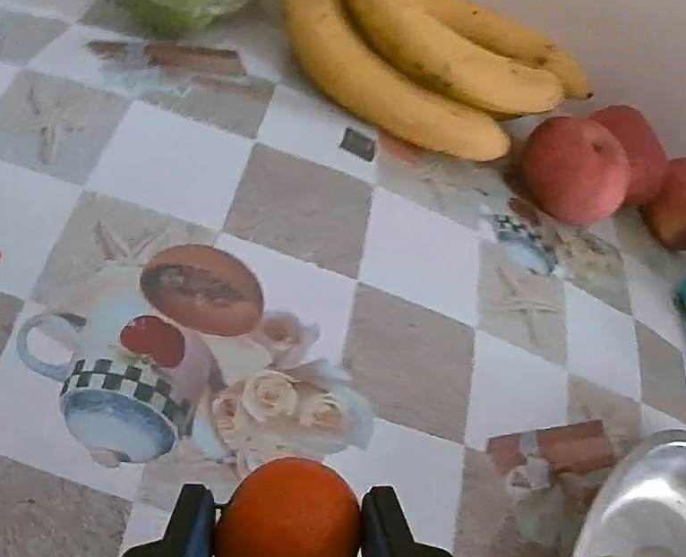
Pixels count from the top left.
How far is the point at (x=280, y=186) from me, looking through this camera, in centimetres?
26.9 centimetres

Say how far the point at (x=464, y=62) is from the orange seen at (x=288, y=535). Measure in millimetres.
275 millimetres

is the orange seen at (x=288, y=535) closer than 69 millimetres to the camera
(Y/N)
N

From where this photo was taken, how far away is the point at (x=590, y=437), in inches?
10.8 inches

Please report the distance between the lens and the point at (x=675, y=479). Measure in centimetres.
27.5 centimetres

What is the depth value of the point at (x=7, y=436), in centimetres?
16.6 centimetres

